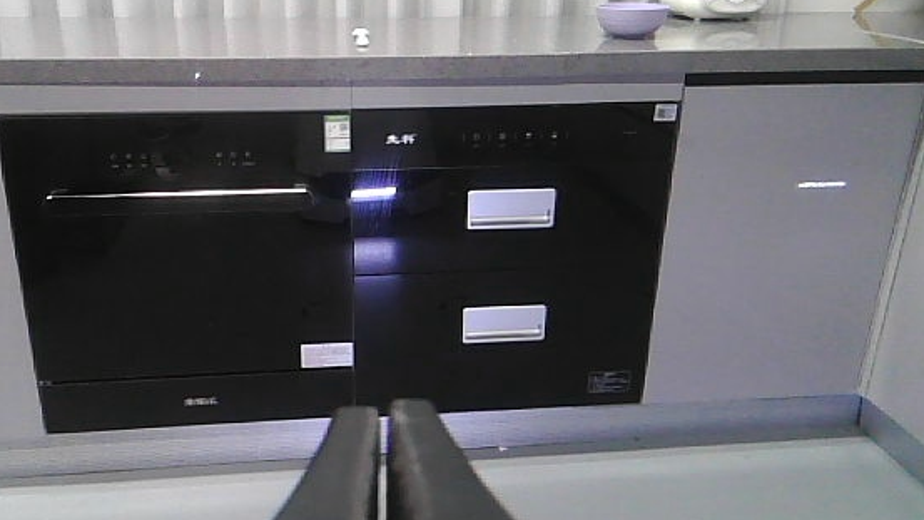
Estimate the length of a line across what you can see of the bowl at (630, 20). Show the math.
Actual span ~ 11.8 cm
Edge pixels: (599, 20), (664, 20)
Span in the image = 664 - 599 = 65 px
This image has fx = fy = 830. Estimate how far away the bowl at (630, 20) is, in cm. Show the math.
Depth = focal length * actual span / span in the image = 830 * 11.8 / 65 = 150.7 cm
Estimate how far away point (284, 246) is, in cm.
147.2
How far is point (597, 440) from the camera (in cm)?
175.3
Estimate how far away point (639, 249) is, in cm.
156.7
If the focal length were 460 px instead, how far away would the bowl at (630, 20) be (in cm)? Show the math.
Depth = focal length * actual span / span in the image = 460 * 11.8 / 65 = 83.5 cm
